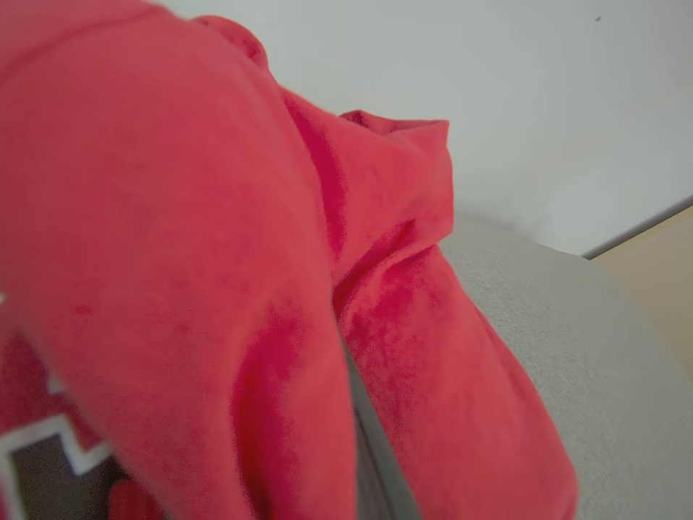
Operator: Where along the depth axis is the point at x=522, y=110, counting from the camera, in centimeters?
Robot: About 43.1cm from the camera.
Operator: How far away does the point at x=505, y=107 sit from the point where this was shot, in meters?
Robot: Approximately 0.415m.
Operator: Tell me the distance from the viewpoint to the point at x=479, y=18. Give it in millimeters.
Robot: Roughly 321mm from the viewpoint.
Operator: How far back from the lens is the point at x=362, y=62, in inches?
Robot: Approximately 12.6in.
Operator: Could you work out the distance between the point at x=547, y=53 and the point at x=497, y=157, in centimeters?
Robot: Best guess: 13.7cm.
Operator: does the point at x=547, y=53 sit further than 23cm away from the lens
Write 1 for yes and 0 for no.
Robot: 1
